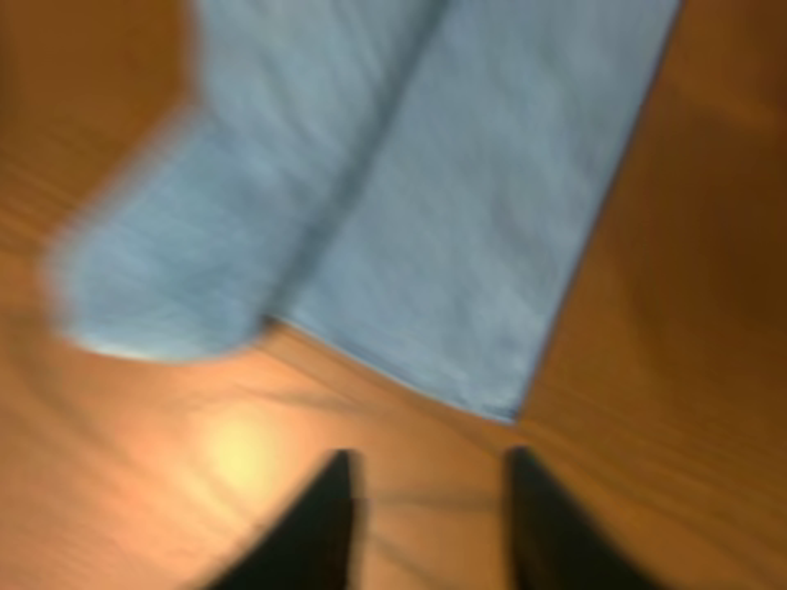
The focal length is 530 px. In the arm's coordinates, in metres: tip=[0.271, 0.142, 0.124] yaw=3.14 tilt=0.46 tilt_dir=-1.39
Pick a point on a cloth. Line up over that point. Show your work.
Cloth: pixel (384, 226)
Going straight down, the gripper lands at: (454, 378)
Offset right in the picture ≈ -0.032 m
Offset up in the picture ≈ 0.069 m
Picture right, in the arm's axes = (cos(yaw), sin(yaw)) = (cos(3.14), sin(3.14)) = (-1.000, 0.002)
Picture up, in the arm's axes = (-sin(yaw), cos(yaw)) = (-0.002, -1.000)
Move = offset right × picture right + offset up × picture up = -0.032 × (-1.000, 0.002) + 0.069 × (-0.002, -1.000) = (0.032, -0.069) m
Target = tip + move = (0.271, 0.142) + (0.032, -0.069) = (0.303, 0.073) m
Length of the move = √(0.032² + (-0.069)²) = 0.076 m
Lined up already (within 0.02 m)? 0.076 ≥ 0.02, so no
